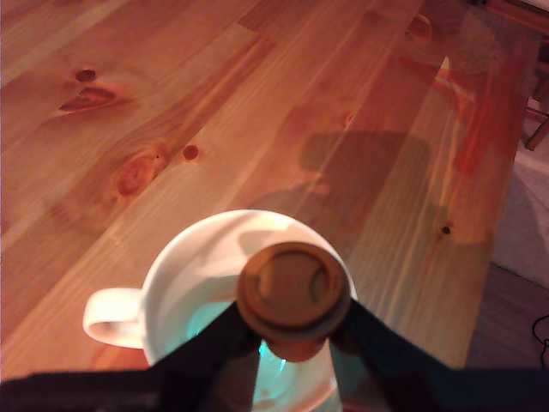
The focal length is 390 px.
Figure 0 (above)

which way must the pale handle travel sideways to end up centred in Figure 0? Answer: Right
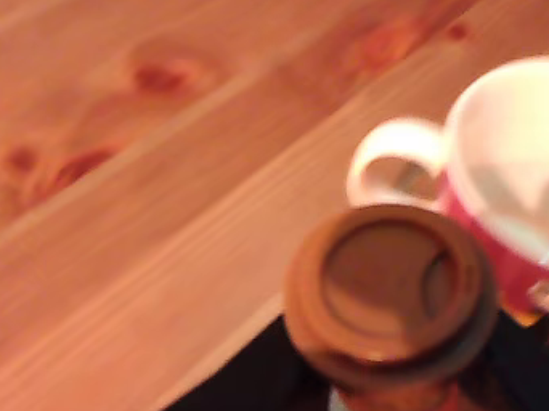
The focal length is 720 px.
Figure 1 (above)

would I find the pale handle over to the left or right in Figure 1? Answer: Right
